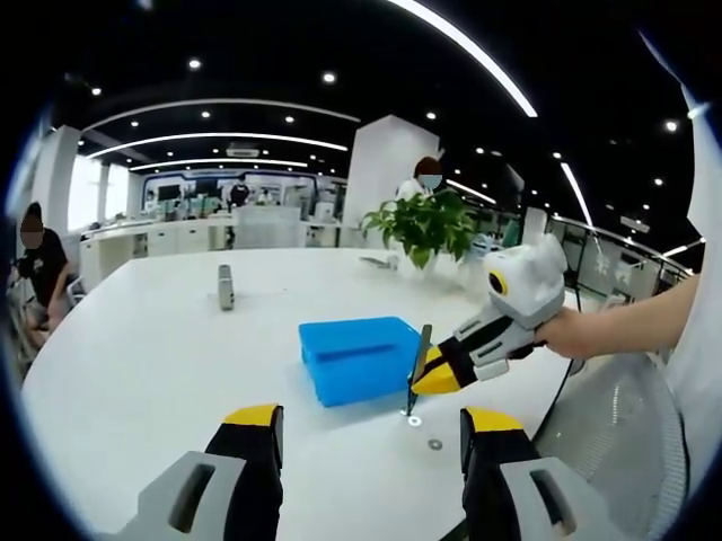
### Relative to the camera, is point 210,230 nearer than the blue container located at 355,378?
no

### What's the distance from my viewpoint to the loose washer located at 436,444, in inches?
8.5 inches

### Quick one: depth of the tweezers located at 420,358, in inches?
9.1 inches

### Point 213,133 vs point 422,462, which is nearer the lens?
point 422,462

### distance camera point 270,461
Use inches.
2.4 inches

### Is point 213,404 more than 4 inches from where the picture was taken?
yes

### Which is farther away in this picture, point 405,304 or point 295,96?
point 295,96

